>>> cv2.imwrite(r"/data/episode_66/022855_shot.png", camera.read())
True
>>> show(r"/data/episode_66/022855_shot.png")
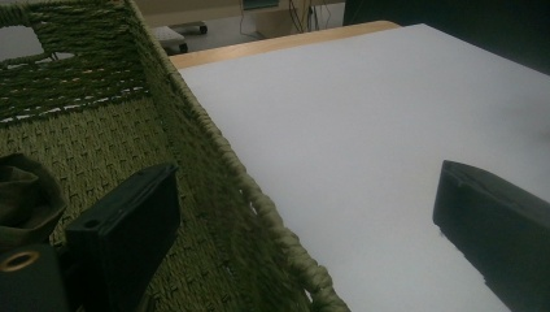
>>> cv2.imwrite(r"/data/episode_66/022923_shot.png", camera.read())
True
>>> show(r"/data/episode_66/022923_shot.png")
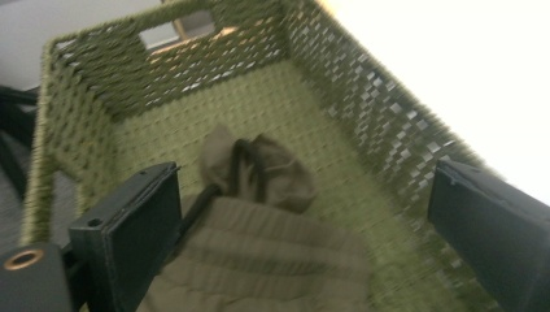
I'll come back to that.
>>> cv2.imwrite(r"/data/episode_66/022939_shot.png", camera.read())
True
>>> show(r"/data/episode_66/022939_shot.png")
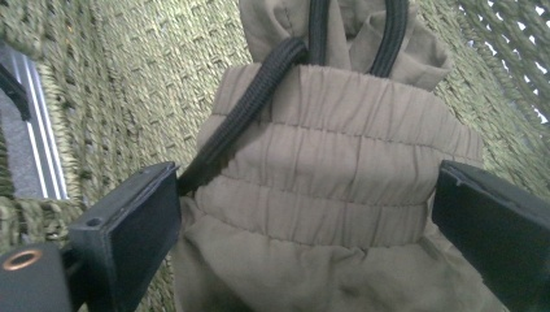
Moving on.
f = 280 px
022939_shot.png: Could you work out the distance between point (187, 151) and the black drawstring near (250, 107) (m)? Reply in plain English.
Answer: approx 0.138 m
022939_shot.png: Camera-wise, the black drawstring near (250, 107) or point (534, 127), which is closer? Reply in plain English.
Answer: the black drawstring near (250, 107)
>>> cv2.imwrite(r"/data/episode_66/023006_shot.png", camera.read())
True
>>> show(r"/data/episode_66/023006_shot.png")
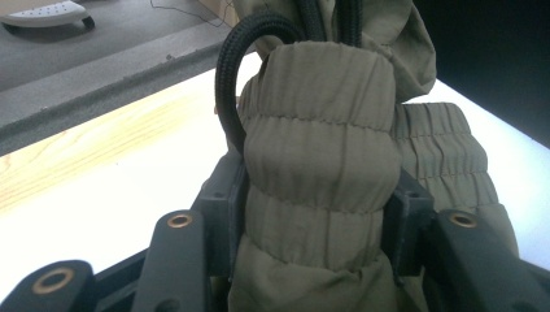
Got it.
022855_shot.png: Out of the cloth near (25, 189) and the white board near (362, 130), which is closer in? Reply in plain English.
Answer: The cloth, by the look of it.
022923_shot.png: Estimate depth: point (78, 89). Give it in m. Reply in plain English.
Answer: Depth: 0.295 m.
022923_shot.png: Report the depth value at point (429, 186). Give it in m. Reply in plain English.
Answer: I'd say 0.204 m.
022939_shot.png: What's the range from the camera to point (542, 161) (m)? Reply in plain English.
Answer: Around 0.172 m.
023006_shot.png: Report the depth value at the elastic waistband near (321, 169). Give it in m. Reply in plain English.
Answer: I'd estimate 0.065 m.
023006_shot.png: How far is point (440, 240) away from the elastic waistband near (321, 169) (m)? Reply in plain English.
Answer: Straight line: 0.033 m.
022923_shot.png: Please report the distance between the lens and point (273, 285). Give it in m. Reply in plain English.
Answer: Around 0.224 m.
